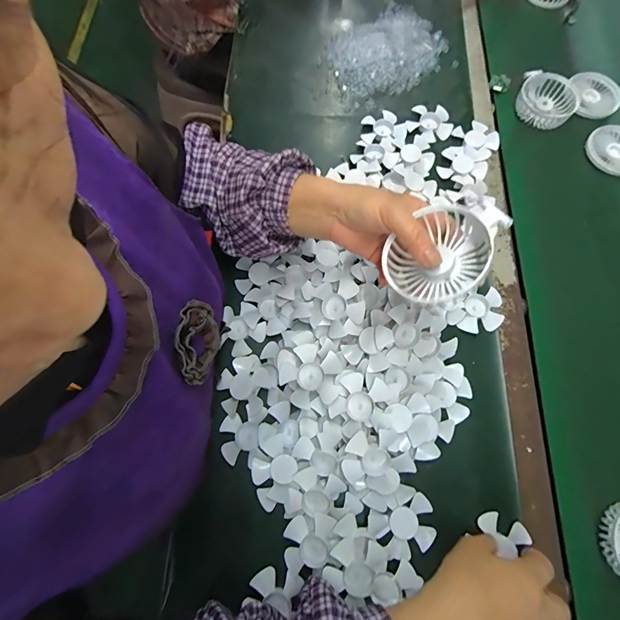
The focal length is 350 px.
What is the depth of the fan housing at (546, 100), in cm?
56.4
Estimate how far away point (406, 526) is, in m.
0.374
